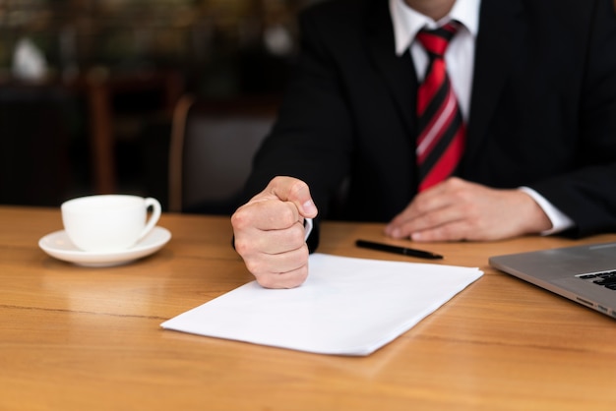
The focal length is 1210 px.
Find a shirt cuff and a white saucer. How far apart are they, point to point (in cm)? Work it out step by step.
Shirt cuff: pixel (550, 212), depth ≈ 158.2 cm
White saucer: pixel (106, 258), depth ≈ 141.5 cm
Offset in the image plane ≈ 55.5 cm
Depth offset = 158.2 − 141.5 = 16.7 cm
Total distance = √(offset in the image plane² + depth offset²) = √(55.5² + 16.7²) = 58.0 cm
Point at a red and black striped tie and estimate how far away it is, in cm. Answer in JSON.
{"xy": [437, 113], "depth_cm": 186.9}
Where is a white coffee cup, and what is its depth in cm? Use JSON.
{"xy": [108, 221], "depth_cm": 142.3}
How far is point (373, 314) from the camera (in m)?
1.226
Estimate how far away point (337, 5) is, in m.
2.020
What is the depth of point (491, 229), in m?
1.549
